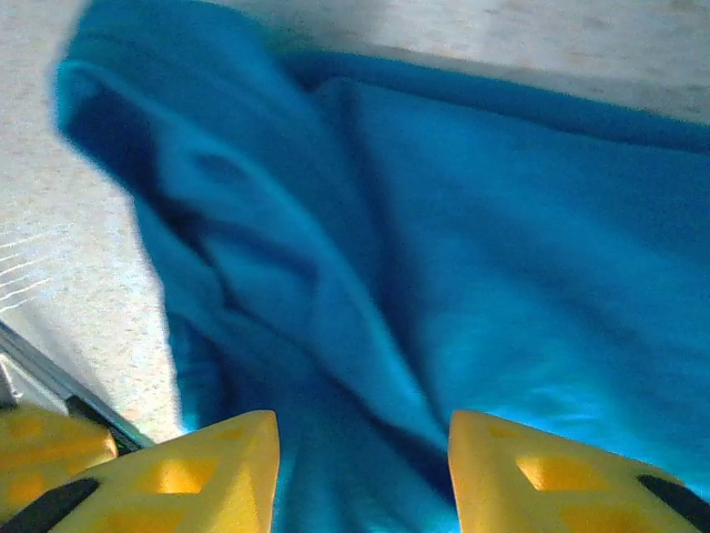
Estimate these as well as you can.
Q1. Which has the larger distance to the camera, pixel (653, 391) or pixel (188, 191)?
A) pixel (653, 391) B) pixel (188, 191)
A1. B

Q2. What's the distance between pixel (108, 282) and pixel (686, 328)?
A) 44.3 inches B) 13.8 inches C) 24.7 inches
A2. B

Q3. Depth to pixel (686, 328), please.
A) 7.1 inches B) 2.6 inches C) 4.3 inches
A3. C

Q4. the depth at pixel (108, 282)?
A) 6.2 inches B) 8.9 inches C) 13.0 inches
A4. C

Q5. Looking at this photo, is pixel (252, 320) or pixel (658, 189) farther from where the picture was taken?
A) pixel (658, 189) B) pixel (252, 320)
A5. B

Q6. So how far is pixel (653, 391) from pixel (188, 191)?
A) 3.5 inches B) 11.6 inches C) 6.4 inches
A6. C

